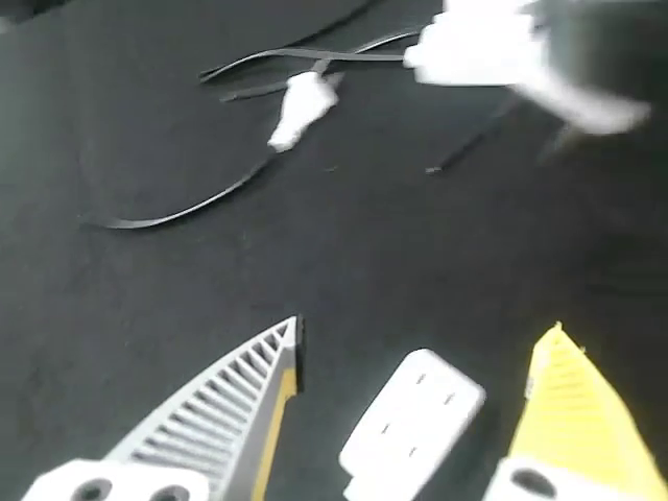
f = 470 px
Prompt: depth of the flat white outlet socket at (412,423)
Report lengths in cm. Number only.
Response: 18.7

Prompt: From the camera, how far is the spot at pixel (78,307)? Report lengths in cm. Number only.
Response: 24.3

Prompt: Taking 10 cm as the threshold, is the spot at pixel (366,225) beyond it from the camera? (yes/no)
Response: Yes

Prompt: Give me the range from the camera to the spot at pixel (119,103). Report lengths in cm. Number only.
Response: 29.0

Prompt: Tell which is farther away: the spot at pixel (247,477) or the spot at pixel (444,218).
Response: spot at pixel (444,218)

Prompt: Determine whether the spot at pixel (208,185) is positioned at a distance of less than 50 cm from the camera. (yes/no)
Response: Yes

